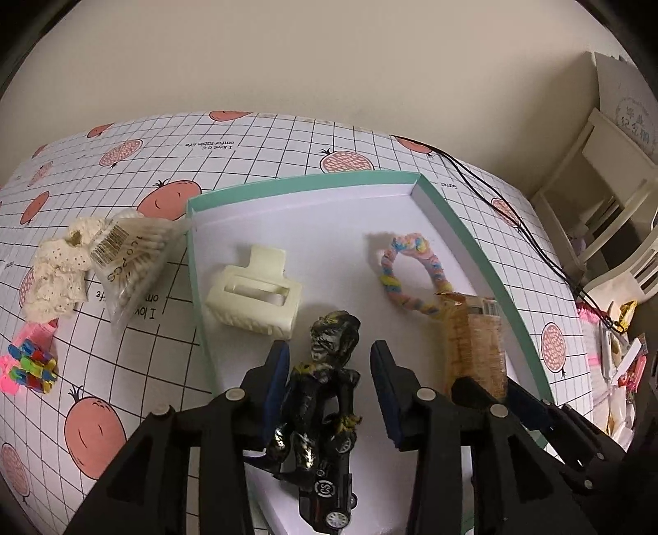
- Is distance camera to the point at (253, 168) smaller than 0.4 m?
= Yep.
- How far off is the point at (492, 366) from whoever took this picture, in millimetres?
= 133
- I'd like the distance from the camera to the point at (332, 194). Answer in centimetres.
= 22
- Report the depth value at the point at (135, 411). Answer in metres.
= 0.11
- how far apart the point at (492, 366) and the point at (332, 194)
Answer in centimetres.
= 19
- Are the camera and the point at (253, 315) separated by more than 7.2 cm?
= Yep.
